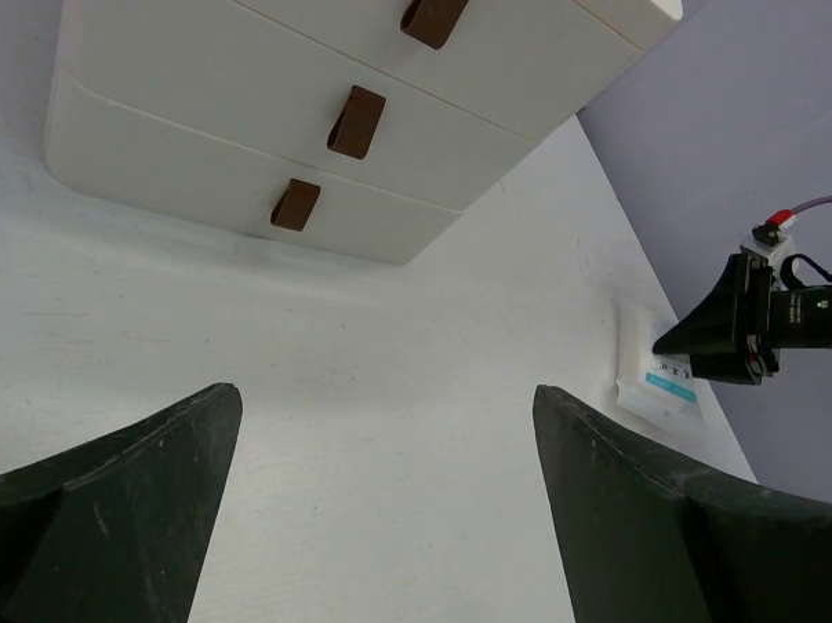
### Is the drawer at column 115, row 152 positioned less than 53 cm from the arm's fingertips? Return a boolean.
true

